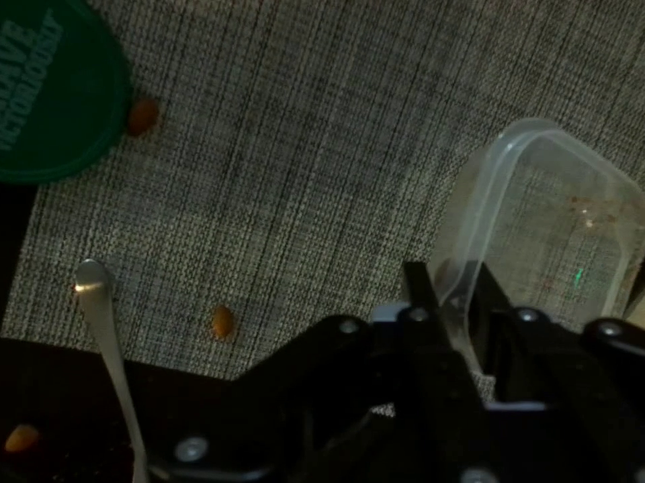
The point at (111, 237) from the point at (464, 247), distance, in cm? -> 16.6
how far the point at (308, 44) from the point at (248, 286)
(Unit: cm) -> 12.3
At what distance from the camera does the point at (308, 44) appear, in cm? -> 23.4
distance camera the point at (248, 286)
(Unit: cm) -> 25.7
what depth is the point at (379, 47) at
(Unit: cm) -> 24.0
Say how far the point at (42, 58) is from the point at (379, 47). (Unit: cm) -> 14.7
